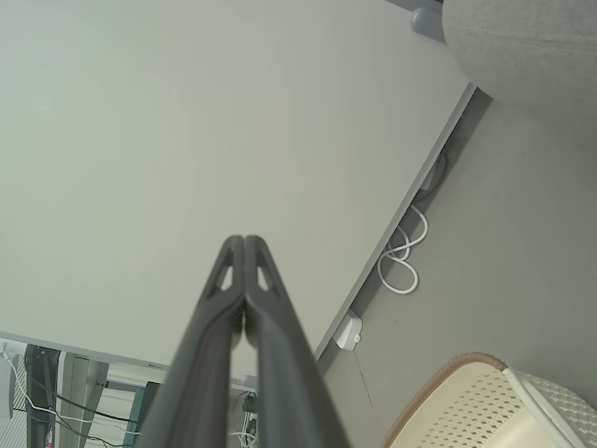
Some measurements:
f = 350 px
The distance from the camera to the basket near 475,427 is 53 centimeters.
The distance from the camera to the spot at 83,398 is 103 centimeters.
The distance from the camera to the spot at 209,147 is 65 centimeters.
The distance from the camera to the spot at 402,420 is 51 centimeters.
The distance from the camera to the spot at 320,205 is 76 centimeters.
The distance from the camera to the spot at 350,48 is 62 centimeters.
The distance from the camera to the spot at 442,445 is 54 centimeters.
